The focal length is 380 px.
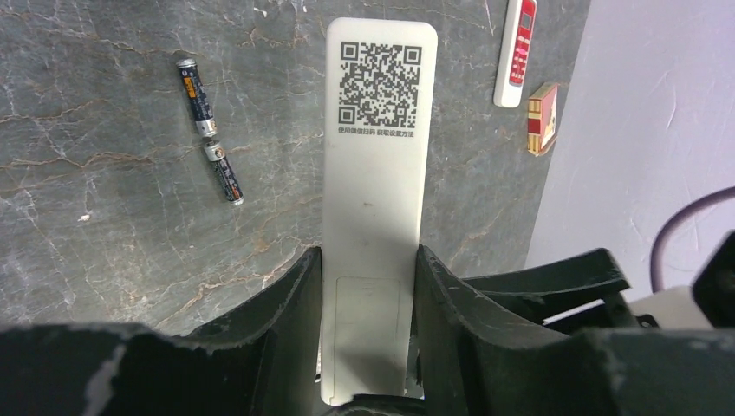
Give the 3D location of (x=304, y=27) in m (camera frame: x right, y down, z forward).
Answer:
(-0.046, -0.122, 0.250)

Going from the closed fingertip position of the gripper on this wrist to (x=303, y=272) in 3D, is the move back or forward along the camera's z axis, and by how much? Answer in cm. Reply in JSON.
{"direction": "back", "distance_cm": 3.8}

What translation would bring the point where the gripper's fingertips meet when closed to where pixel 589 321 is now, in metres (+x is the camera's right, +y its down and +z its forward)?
(0.109, 0.038, 0.035)

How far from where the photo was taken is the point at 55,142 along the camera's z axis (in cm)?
16.9

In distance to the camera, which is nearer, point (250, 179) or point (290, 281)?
point (290, 281)

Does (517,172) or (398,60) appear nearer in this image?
(398,60)

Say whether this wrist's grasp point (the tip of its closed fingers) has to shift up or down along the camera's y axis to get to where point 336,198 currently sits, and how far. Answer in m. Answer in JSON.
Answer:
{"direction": "up", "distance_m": 0.022}

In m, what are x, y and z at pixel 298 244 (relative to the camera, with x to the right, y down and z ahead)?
(-0.059, 0.028, 0.294)

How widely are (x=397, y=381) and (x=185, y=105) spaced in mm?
180

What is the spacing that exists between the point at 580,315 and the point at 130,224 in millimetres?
240

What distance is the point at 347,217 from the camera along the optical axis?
0.428 feet

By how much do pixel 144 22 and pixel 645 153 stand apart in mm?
758

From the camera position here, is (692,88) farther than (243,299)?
Yes

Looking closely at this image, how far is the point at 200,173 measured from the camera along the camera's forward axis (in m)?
0.22

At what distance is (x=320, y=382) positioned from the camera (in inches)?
6.06

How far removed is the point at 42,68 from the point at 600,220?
79.4 cm

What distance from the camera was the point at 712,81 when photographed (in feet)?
1.96

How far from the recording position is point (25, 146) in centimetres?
16.3

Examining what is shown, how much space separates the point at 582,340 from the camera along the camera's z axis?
0.110ft

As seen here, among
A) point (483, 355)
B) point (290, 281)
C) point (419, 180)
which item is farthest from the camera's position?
point (419, 180)

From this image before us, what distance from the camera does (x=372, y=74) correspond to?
0.12 m

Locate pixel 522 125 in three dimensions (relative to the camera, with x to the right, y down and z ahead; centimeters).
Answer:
(22.8, -12.8, 57.1)

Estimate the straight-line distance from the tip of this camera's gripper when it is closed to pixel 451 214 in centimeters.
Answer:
33.4

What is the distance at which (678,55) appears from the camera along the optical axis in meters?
0.62

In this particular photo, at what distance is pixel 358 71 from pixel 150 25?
136 mm

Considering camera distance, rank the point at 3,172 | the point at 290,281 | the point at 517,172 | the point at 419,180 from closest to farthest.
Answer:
1. the point at 290,281
2. the point at 419,180
3. the point at 3,172
4. the point at 517,172

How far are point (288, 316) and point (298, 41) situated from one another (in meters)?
0.22
